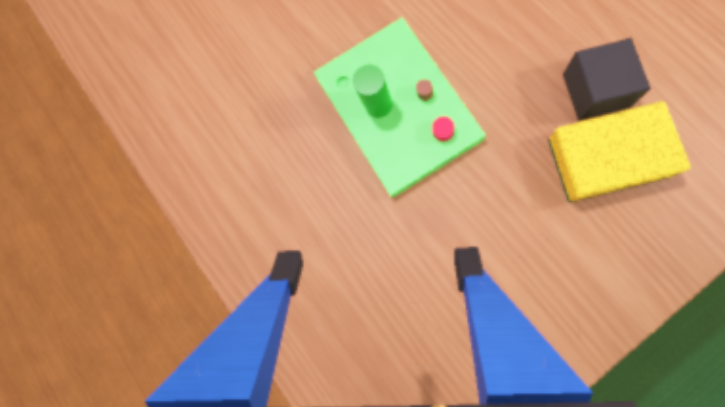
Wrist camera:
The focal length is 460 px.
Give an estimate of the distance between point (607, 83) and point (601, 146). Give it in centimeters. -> 4.8
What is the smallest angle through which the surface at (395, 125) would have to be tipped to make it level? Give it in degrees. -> 1
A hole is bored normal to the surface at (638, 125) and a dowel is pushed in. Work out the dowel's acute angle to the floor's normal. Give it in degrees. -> 0
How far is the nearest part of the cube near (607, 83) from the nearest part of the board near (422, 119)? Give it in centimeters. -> 8.0
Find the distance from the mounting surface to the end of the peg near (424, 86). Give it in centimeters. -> 1.5
